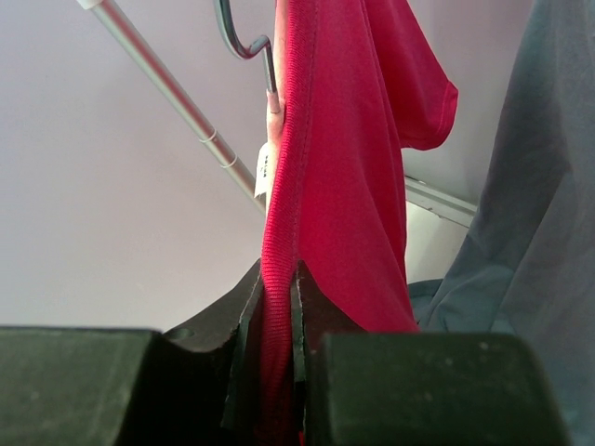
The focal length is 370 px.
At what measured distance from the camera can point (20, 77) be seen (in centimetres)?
34.4

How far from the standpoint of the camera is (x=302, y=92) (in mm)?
128

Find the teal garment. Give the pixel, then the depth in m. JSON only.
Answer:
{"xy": [539, 214], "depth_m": 0.321}

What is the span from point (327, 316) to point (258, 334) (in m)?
0.022

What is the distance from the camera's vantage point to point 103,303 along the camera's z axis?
49.3 cm

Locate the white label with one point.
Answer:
(265,170)

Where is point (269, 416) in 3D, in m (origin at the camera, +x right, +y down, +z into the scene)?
(-0.008, 0.050, 0.096)

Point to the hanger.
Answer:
(271, 93)

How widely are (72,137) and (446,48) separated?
425 mm

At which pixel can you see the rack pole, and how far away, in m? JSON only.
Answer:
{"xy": [167, 88], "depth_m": 0.341}

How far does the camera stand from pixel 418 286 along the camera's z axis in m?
0.502

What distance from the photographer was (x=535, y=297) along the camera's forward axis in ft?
1.056

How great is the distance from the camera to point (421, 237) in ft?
1.830

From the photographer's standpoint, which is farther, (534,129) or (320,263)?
(534,129)

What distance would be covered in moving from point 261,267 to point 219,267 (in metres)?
0.501

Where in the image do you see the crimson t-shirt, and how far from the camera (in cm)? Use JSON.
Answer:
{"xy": [344, 186], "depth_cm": 16.1}

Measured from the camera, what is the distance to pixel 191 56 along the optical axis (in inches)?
17.20

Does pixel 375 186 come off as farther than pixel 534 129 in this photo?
No

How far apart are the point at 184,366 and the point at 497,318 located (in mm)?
422

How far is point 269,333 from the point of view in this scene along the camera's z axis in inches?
4.08

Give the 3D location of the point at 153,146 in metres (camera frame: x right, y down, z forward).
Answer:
(-0.179, -0.102, 0.451)

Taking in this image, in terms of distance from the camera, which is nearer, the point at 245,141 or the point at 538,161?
the point at 538,161
